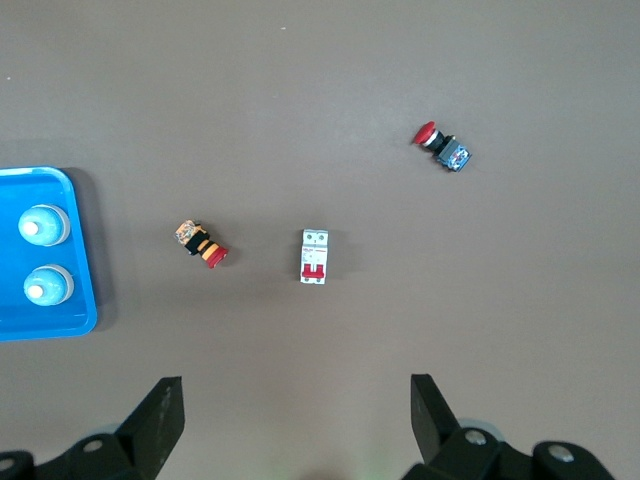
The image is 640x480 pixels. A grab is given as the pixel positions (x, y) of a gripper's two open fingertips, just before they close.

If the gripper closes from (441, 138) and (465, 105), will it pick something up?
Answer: No

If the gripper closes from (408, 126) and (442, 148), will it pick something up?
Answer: No

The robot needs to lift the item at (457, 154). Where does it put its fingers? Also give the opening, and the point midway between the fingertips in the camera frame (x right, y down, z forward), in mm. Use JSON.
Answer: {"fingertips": [[428, 163], [453, 131]], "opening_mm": 58, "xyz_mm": [174, -138, 566]}

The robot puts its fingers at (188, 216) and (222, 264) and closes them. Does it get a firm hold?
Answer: Yes

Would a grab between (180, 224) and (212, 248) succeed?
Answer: No

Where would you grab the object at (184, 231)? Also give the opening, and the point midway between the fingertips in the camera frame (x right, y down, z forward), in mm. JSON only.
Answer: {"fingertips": [[183, 219], [225, 261]], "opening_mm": 89, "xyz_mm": [-180, -1, 593]}

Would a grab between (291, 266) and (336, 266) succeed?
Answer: Yes

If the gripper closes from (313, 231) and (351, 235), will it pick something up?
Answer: No

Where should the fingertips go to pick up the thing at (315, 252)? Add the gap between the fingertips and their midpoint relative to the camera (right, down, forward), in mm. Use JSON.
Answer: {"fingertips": [[295, 254], [333, 256]], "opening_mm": 55, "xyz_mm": [-11, 20, 566]}

